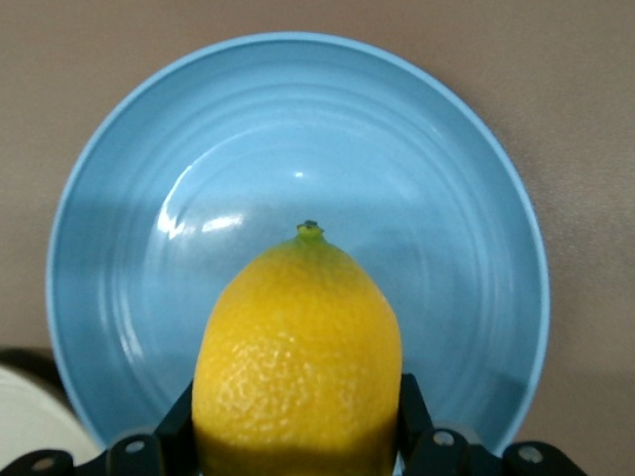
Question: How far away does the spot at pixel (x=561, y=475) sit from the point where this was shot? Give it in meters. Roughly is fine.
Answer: 0.10 m

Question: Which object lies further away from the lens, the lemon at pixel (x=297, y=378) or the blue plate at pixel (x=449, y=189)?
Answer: The blue plate

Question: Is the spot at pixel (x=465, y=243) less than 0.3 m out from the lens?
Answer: Yep

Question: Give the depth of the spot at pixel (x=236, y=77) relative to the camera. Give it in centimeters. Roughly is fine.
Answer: 18 cm

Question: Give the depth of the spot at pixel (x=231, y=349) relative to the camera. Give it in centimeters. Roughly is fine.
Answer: 12 cm

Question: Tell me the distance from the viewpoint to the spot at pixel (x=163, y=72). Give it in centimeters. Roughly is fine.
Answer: 18 cm

